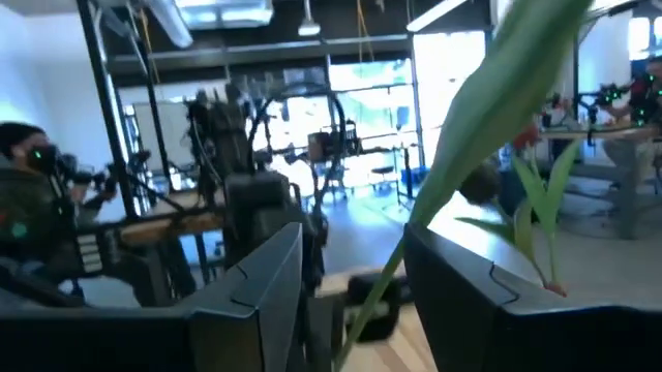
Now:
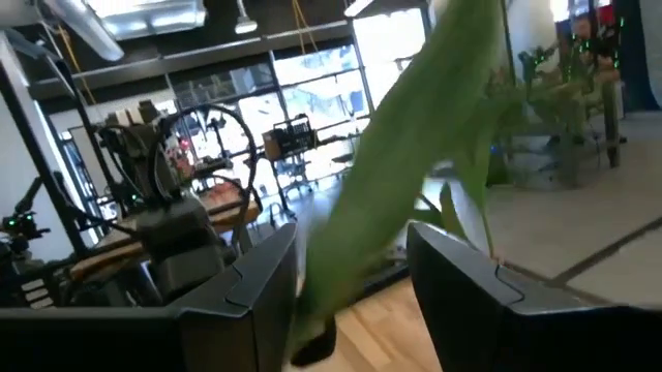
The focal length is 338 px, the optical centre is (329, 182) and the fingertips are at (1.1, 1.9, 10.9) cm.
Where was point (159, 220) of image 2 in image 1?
[248, 182]
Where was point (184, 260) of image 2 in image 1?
[274, 216]
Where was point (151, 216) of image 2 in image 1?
[238, 179]
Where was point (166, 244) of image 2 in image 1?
[252, 203]
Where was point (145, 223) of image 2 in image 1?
[236, 182]
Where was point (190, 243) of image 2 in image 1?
[274, 206]
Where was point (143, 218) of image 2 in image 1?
[231, 179]
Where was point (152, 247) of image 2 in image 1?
[240, 204]
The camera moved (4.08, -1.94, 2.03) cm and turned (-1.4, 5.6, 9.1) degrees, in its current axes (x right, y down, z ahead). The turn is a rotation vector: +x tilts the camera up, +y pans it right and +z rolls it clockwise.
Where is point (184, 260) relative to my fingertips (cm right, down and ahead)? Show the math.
Same point in image 1: (274, 216)
Lens distortion: small
Corrected for the turn = (274, 216) rotated by (1.4, -5.6, -9.1) degrees = (245, 219)
Disparity in x = 245 - 184 = 61 px
Pixels from centre = 245 - 329 = -84 px
Depth = (focal length · move right - pixels from centre · move ahead) / disparity = (338 · 4.08 - (-84) · 2.03) / 61 = (1379.04 - (-170.52)) / 61 = 1549.56 / 61 = 25.4 cm
Right of the camera = (x - centre x) · depth / focal length = (184 - 329) · 25.4 / 338 = -10.9 cm
Down from the camera = (y - centre y) · depth / focal length = (260 - 182) · 25.4 / 338 = 5.9 cm
From the fingertips = (right, down, depth) - fingertips = (-10.9, 5.9, 25.4) - (1.1, 1.9, 10.9) = (-12.0, 4.0, 14.5) cm
Would closing now pinch that exact spot? no
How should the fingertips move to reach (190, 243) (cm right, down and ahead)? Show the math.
Same point in image 1: (274, 206)
Lens distortion: small
Corrected for the turn = (274, 206) rotated by (1.4, -5.6, -9.1) degrees = (244, 209)
Disparity in x = 244 - 190 = 54 px
Pixels from centre = 244 - 329 = -85 px
Depth = (focal length · move right - pixels from centre · move ahead) / disparity = (338 · 4.08 - (-85) · 2.03) / 54 = (1379.04 - (-172.55)) / 54 = 1551.59 / 54 = 28.7 cm
Right of the camera = (x - centre x) · depth / focal length = (190 - 329) · 28.7 / 338 = -11.8 cm
Down from the camera = (y - centre y) · depth / focal length = (243 - 182) · 28.7 / 338 = 5.2 cm
From the fingertips = (right, down, depth) - fingertips = (-11.8, 5.2, 28.7) - (1.1, 1.9, 10.9) = (-12.9, 3.3, 17.8) cm
Would closing now pinch that exact spot? no
